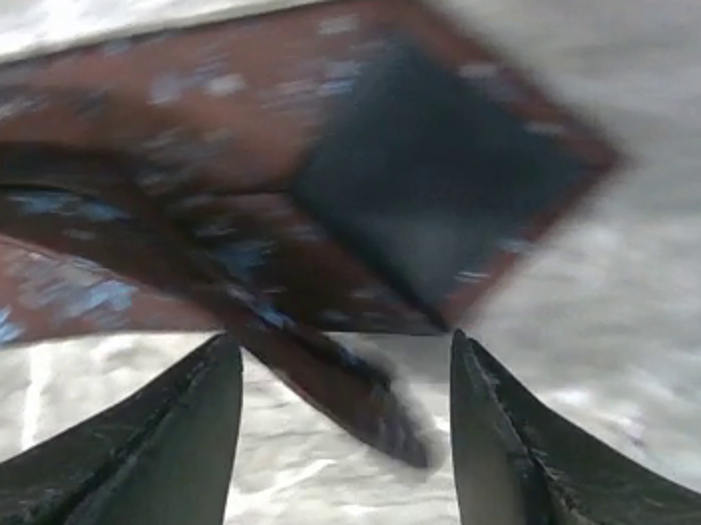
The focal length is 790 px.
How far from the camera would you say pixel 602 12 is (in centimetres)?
14.6

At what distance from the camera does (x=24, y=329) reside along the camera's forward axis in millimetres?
206

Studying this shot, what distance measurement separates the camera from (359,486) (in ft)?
0.749

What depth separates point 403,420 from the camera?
0.693 ft

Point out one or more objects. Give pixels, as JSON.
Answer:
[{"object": "tie", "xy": [116, 162]}]

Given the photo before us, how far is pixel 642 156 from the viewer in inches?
6.34

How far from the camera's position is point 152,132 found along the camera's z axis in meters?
0.170

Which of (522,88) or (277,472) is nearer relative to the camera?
(522,88)

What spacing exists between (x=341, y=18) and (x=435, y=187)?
0.041m

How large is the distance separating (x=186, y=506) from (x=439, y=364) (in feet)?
0.338

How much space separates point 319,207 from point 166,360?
0.067 metres

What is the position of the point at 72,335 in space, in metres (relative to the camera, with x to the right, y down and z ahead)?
(-0.073, 0.019, 0.206)

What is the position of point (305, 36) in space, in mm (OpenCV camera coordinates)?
(-9, -45, 154)

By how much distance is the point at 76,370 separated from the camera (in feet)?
0.704

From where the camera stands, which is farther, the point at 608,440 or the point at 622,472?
the point at 608,440

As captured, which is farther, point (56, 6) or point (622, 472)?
point (56, 6)

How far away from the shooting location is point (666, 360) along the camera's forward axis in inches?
7.49

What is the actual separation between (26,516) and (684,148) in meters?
0.141
